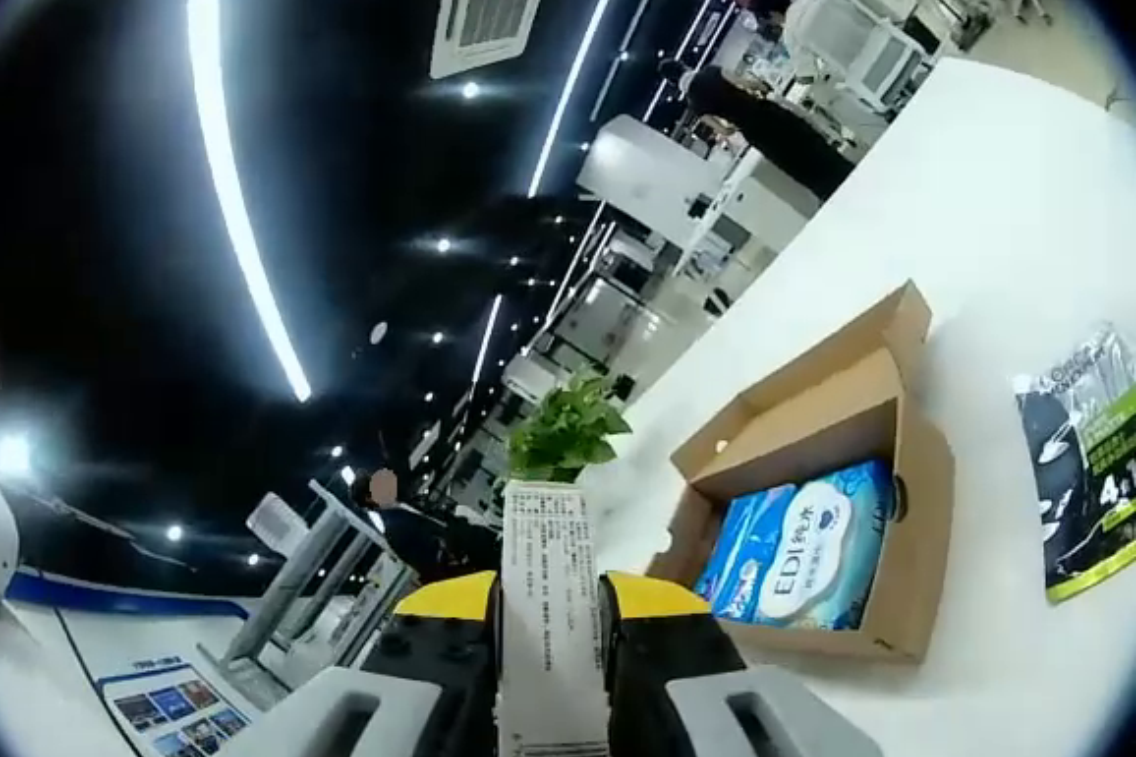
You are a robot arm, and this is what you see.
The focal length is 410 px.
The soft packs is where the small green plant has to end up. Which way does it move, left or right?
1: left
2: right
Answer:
2
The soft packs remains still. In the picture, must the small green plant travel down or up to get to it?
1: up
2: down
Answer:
2
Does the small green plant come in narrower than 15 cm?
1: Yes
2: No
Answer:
2
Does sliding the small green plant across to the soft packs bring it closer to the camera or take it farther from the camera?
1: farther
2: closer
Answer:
2
